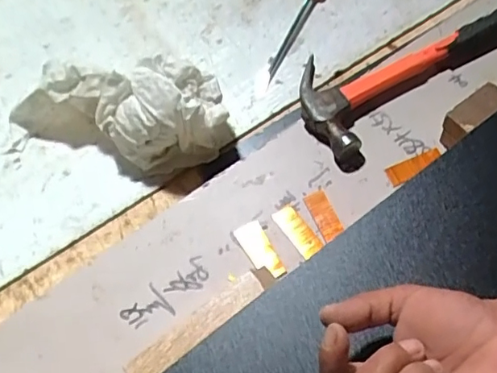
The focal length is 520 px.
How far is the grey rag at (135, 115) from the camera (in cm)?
46.5
